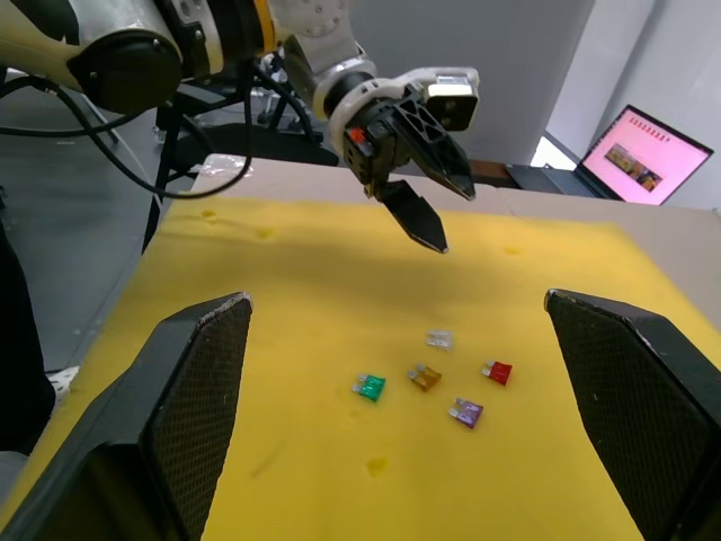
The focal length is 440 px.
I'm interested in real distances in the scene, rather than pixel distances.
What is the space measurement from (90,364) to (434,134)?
266 mm

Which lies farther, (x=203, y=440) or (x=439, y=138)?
(x=439, y=138)

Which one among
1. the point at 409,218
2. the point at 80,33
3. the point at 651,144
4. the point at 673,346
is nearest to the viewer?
the point at 673,346

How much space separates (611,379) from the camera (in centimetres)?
7.8

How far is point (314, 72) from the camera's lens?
13.38 inches

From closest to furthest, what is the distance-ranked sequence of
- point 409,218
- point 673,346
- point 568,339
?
point 673,346, point 568,339, point 409,218

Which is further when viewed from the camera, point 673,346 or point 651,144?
point 651,144

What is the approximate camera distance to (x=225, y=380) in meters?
0.084

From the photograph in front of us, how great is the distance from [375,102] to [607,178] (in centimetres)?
106.7

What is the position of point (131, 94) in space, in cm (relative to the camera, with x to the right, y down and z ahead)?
(-14.5, -10.9, 27.5)

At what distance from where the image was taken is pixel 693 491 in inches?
2.37

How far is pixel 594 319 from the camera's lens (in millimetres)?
83

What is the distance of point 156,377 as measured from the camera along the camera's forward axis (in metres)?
0.064

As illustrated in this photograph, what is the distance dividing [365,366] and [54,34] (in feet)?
0.890

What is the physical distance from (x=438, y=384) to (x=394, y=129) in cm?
17.6

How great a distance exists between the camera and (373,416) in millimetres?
273

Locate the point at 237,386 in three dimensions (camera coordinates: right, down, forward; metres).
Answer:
(-0.026, 0.025, 0.092)

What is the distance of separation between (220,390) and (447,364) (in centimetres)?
25.6

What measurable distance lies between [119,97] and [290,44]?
132 millimetres

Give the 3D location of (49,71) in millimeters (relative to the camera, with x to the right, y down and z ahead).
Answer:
(-186, -117, 260)

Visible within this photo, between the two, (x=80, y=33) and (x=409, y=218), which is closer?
(x=80, y=33)

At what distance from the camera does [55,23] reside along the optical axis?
0.242 m

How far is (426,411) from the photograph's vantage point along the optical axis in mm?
282
